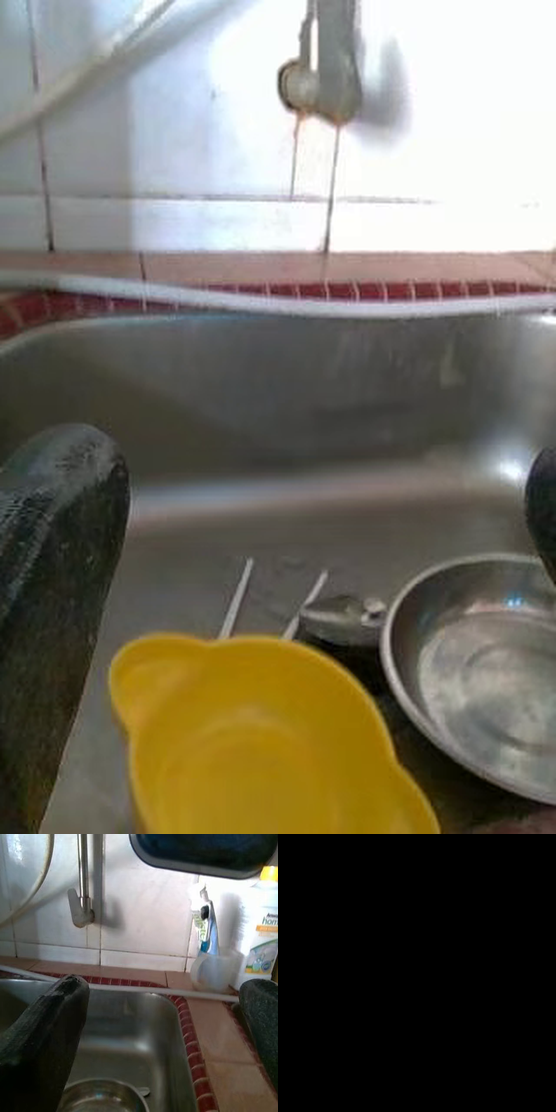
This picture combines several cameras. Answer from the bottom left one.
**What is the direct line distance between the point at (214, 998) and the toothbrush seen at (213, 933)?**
About 11.5 cm

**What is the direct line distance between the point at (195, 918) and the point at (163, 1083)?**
About 28.3 cm

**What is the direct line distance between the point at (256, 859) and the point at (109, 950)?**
About 33.9 cm

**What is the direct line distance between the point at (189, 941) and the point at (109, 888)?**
About 20.4 cm

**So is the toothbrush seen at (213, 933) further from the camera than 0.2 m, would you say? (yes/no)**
Yes

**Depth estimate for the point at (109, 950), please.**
About 52.5 cm

